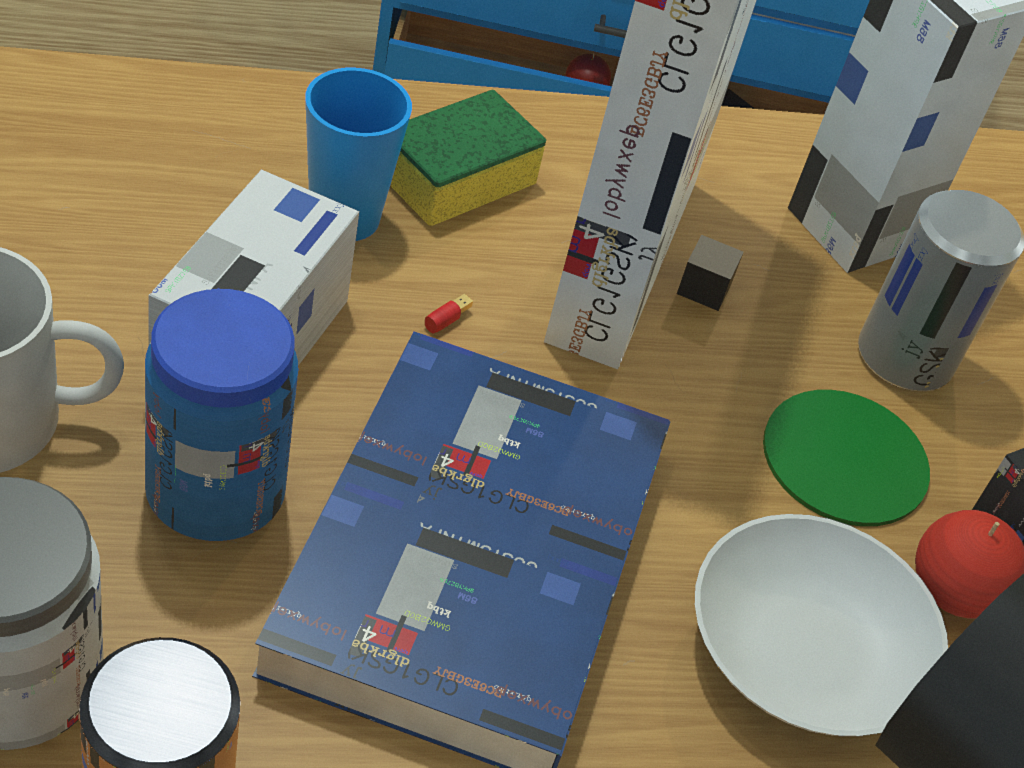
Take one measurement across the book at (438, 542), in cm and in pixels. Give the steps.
True size: about 16.1 cm
Edge pixels: (326, 504), (610, 602)
Apparent size = sqrt((610 - 326)^2 + (602 - 504)^2) = 300 px
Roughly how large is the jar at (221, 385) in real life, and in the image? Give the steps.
True size: about 13.9 cm
Edge pixels: (221, 289), (221, 540)
Apparent size = 540 - 289 = 251 px
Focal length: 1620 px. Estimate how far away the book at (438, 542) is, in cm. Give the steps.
Depth = focal length * true size / apparent size = 1620 * 16.1 / 300 = 86.9 cm
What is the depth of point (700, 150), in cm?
103.2
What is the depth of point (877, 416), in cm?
102.1
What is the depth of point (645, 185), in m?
0.909
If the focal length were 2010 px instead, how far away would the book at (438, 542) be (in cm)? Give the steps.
Depth = focal length * true size / apparent size = 2010 * 16.1 / 300 = 107.9 cm
